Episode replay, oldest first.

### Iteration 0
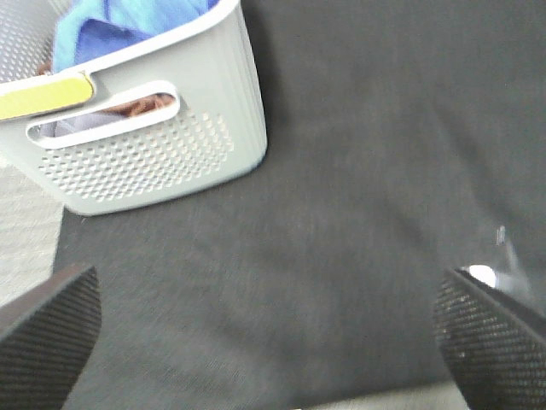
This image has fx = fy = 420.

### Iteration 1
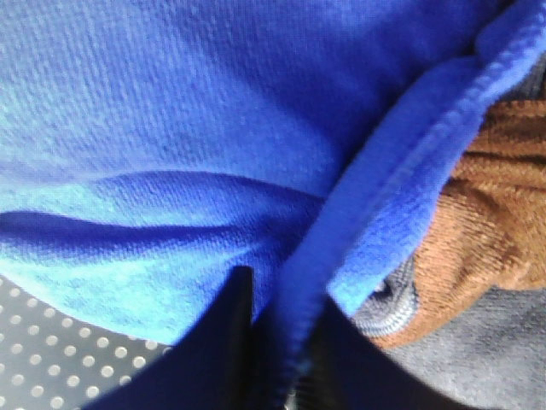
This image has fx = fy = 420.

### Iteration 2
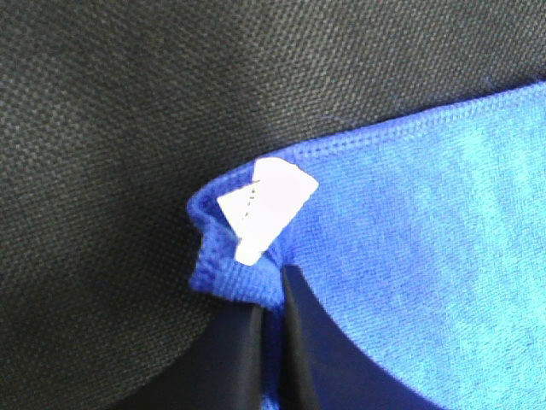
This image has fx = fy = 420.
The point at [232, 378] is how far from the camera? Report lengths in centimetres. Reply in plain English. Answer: That's 6.6 cm.
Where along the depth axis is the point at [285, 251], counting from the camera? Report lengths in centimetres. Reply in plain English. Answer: 12.3 cm from the camera.
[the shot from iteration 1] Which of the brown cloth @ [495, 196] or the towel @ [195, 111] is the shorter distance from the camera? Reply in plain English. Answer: Should be the towel.
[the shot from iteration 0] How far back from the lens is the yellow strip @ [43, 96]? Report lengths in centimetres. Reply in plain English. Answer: Depth: 29.8 cm.
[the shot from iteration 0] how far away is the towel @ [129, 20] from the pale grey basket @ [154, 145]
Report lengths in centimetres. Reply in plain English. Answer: roughly 20.6 cm
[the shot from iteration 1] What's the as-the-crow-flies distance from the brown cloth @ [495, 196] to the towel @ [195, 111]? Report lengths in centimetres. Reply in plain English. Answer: About 9.7 cm apart.
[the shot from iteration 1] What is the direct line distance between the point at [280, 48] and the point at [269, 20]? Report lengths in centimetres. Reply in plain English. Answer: The distance is about 0.6 cm.
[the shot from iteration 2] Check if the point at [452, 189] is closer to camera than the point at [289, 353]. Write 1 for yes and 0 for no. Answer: 0
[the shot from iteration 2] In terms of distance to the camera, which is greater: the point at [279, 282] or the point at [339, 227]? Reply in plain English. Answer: The point at [339, 227] lies farther out.
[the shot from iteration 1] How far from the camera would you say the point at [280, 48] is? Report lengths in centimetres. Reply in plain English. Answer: That's 9.0 cm.
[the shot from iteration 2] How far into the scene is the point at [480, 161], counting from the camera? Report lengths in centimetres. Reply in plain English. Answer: Close to 14.1 cm.
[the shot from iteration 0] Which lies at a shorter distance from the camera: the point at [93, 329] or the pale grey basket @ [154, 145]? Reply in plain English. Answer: Should be the point at [93, 329].
